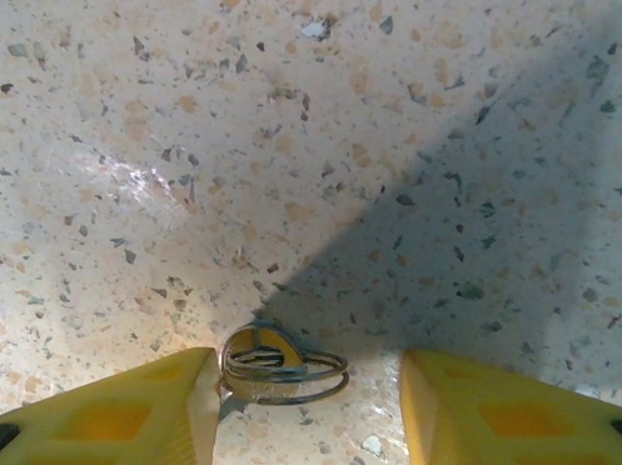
In the wrist view, how should the gripper be shifted to sit in line with the key at (263, 363)? left by 9 mm, up by 2 mm
